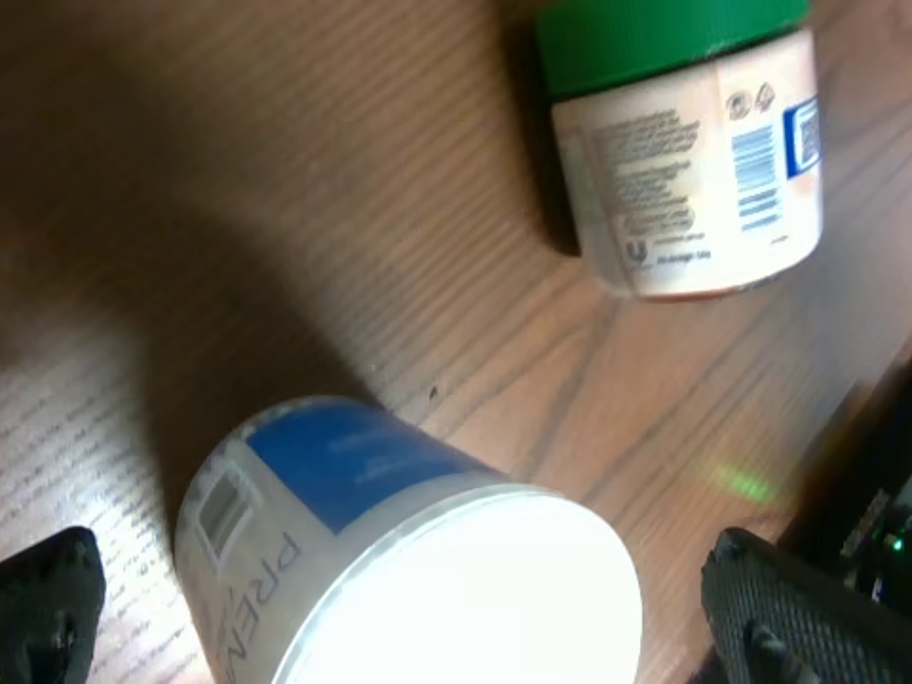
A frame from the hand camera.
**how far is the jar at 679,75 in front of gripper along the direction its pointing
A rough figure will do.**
0.09 metres.

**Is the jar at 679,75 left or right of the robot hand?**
Right.

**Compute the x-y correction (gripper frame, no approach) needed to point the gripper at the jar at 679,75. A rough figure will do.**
Right: 0.06 metres, up: 0.07 metres.

